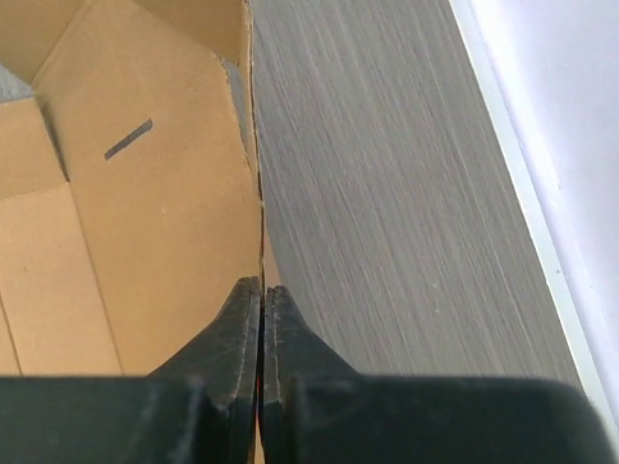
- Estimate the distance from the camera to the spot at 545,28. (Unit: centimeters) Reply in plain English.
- Roughly 42 cm from the viewpoint.
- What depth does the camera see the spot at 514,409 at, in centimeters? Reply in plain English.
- Its depth is about 3 cm.
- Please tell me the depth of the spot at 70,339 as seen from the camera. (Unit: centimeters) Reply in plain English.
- It's roughly 31 cm from the lens.
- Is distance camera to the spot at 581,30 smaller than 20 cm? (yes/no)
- no
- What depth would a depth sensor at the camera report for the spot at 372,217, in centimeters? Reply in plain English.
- 40 cm or so.
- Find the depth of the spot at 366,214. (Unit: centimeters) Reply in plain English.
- 40 cm from the camera.
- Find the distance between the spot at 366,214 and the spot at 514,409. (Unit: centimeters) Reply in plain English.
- Close to 37 cm.
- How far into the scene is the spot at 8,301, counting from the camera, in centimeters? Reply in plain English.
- Roughly 31 cm from the viewpoint.
